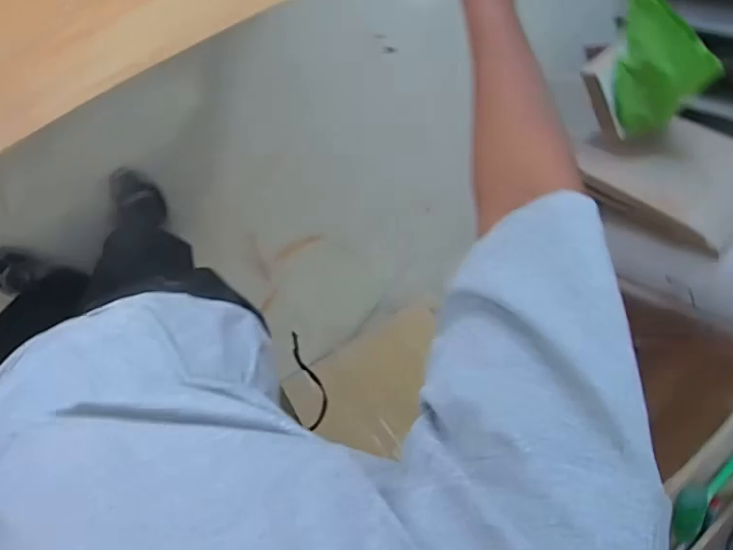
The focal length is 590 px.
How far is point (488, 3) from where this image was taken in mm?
457

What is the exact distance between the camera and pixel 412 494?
250mm

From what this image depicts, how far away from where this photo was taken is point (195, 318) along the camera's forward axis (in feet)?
1.654

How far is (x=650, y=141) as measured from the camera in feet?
4.412

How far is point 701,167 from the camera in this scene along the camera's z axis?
1.260 meters

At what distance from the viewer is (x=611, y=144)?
1397mm

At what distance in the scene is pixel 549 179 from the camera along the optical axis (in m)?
0.398

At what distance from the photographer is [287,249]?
141.5 cm

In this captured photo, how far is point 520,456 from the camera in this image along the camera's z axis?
0.243 meters
